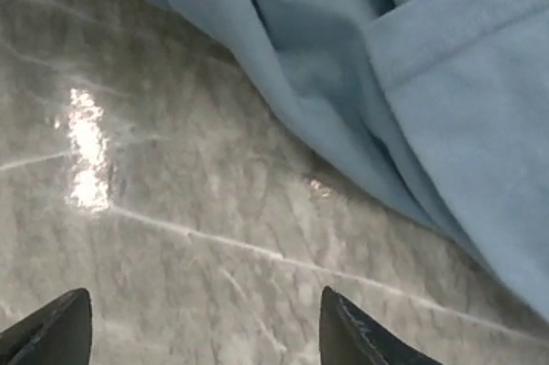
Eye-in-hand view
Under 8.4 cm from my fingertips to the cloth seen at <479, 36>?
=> No
